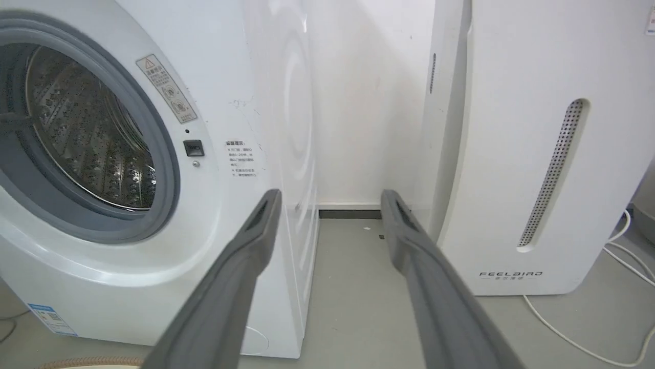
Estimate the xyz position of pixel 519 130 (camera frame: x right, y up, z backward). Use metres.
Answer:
(0.318, 0.085, -0.409)

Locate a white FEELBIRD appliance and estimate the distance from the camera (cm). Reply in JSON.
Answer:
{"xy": [511, 205], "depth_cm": 47.8}

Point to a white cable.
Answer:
(576,345)

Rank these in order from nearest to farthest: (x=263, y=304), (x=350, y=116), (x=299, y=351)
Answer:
(x=263, y=304) < (x=299, y=351) < (x=350, y=116)

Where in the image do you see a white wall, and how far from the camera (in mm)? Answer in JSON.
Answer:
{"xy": [368, 102], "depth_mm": 759}

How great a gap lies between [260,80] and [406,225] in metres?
0.248

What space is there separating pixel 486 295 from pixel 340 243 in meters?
0.438

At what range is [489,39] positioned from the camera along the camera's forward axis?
1.171 feet

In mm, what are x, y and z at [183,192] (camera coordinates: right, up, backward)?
(-206, -15, -359)

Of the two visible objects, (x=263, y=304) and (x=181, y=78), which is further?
(x=263, y=304)

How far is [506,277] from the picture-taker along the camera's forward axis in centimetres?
58.7

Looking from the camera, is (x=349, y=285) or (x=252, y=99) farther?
(x=349, y=285)

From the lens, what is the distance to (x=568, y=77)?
36.2 cm

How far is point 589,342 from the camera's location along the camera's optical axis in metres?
0.511

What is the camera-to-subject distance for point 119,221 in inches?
17.61

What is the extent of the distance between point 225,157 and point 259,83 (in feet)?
0.315

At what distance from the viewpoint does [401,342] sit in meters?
0.558

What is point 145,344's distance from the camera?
1.773 ft

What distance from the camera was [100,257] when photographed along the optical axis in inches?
17.32

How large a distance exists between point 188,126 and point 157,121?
1.63 inches

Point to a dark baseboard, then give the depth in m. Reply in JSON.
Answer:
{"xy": [351, 213], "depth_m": 0.975}
